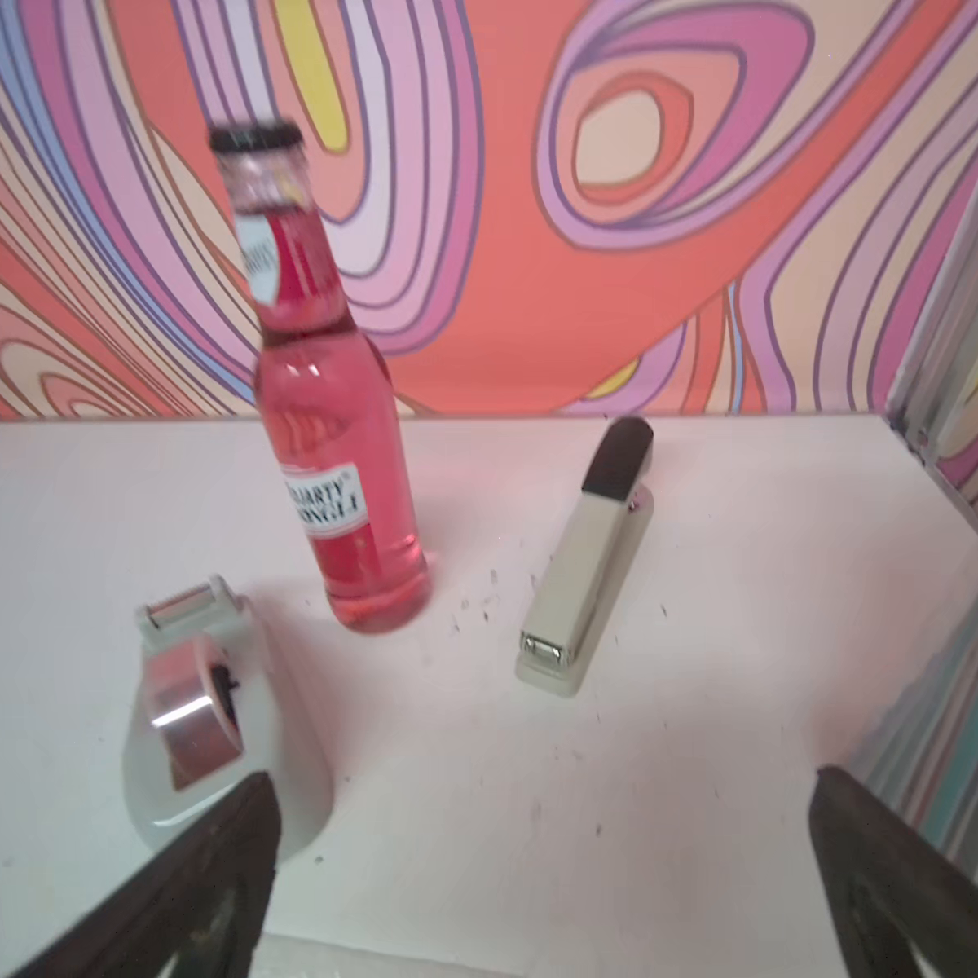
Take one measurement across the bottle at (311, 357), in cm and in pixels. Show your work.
Physical size ≈ 20.7 cm
Opposite edges: (231, 127), (404, 623)
Apparent size = √((404 − 231)² + (623 − 127)²) = 525 px
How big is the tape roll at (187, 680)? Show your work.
Physical size ≈ 4.8 cm
Opposite edges: (170, 646), (218, 770)
Apparent size = √((218 − 170)² + (770 − 646)²) = 133 px
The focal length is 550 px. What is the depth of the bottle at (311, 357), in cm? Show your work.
Depth = focal length × physical size / apparent size = 550 × 20.7 / 525 = 21.7 cm
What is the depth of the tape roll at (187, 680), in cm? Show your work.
Depth = focal length × physical size / apparent size = 550 × 4.8 / 133 = 19.8 cm
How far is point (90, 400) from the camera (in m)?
0.472
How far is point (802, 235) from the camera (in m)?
0.395
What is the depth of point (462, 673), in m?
0.274
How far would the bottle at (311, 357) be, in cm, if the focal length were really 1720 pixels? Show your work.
Depth = focal length × physical size / apparent size = 1720 × 20.7 / 525 = 67.8 cm
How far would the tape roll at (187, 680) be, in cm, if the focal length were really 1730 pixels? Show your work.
Depth = focal length × physical size / apparent size = 1730 × 4.8 / 133 = 62.4 cm
